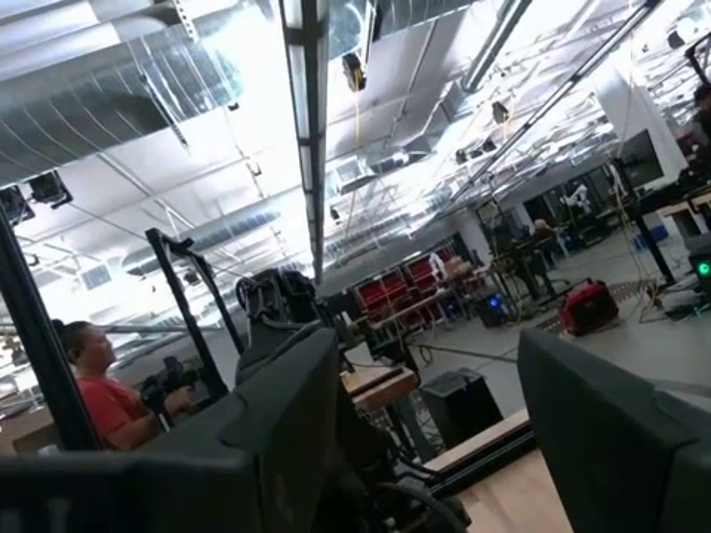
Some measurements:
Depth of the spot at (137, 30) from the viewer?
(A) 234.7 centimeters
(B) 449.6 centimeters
A
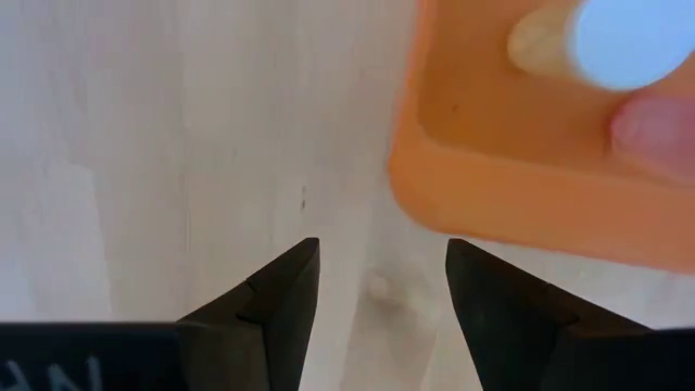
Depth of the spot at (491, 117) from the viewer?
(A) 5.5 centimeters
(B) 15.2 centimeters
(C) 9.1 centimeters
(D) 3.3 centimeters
B
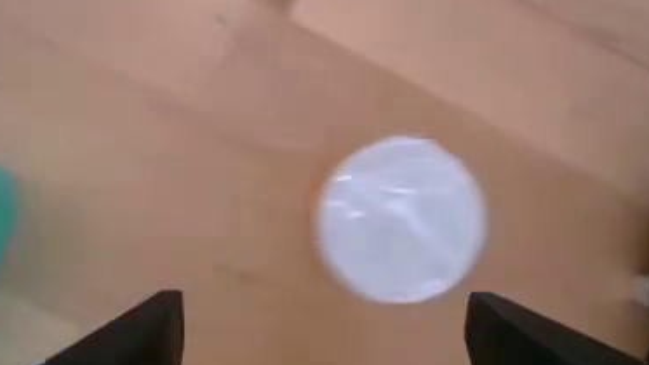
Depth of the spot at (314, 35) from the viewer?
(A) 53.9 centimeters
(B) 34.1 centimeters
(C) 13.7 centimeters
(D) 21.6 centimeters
D
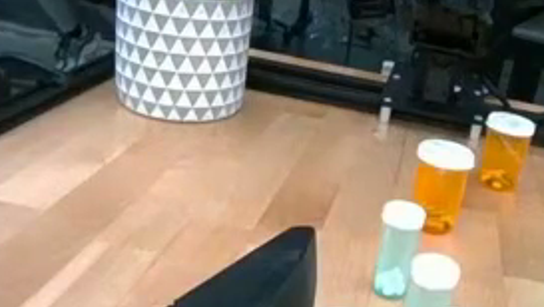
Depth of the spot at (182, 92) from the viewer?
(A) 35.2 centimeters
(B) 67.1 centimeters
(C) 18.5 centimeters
B
